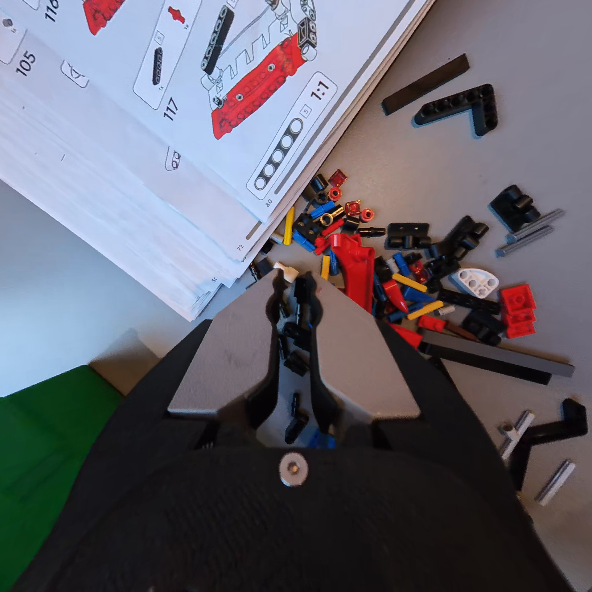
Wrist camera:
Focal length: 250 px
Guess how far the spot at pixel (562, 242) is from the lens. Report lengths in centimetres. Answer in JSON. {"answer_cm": 15.4}
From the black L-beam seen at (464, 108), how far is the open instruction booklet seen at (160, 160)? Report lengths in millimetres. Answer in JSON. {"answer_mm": 176}
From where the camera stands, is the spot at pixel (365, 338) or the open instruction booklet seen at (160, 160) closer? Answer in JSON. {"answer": "spot at pixel (365, 338)"}
